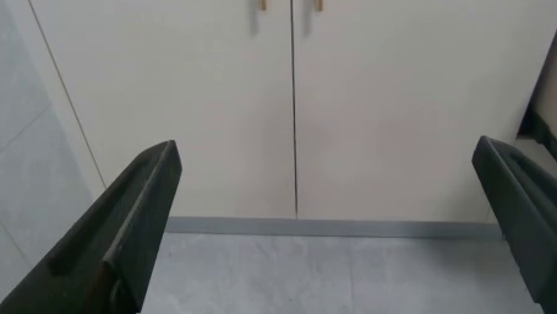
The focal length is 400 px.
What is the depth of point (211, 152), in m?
0.772
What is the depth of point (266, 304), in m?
0.841
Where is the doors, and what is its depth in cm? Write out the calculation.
Position in the image: (400, 66)
Opposite edges: (295, 82), (535, 82)
Size in pixels = 535 - 295 = 240 px
Actual size: about 40.0 cm
Depth = focal length * actual size / size in pixels = 400 * 40.0 / 240 = 66.7 cm
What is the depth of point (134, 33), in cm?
62.0
